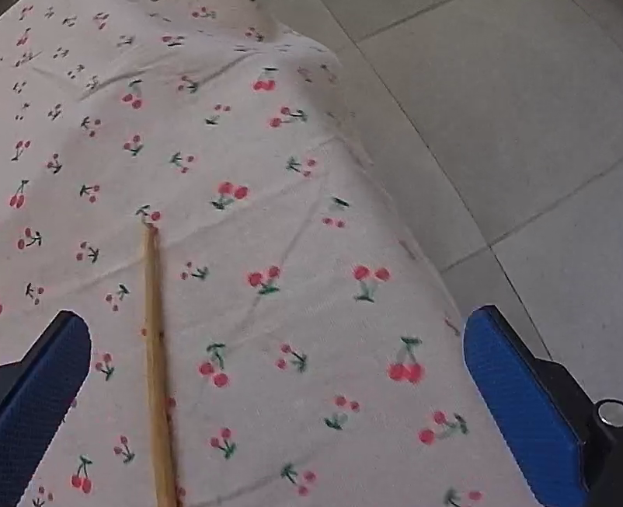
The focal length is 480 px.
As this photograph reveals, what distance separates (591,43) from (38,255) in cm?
60.6

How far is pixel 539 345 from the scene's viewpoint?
0.403 metres

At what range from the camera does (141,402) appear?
0.626 ft

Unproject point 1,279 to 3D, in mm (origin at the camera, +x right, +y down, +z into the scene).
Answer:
(-169, 20, 224)

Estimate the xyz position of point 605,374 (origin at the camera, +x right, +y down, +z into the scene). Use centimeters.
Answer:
(27.4, 12.2, 37.8)

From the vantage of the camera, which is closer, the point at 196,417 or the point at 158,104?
the point at 196,417

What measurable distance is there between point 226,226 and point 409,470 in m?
0.127

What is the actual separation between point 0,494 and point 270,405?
12.3 centimetres

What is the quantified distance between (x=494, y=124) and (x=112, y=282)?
42.0 centimetres

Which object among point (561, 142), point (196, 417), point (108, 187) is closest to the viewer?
point (196, 417)

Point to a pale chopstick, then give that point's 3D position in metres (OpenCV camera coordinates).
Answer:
(161, 417), at (-0.061, 0.070, 0.185)

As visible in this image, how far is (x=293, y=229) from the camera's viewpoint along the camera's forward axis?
20.1 cm

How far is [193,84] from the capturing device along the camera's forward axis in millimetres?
239

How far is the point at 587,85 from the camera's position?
46.2cm

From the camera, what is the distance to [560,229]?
42.7cm

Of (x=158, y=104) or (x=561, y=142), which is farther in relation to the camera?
(x=561, y=142)

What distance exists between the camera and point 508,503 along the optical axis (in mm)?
148

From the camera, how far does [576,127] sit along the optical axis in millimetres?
452
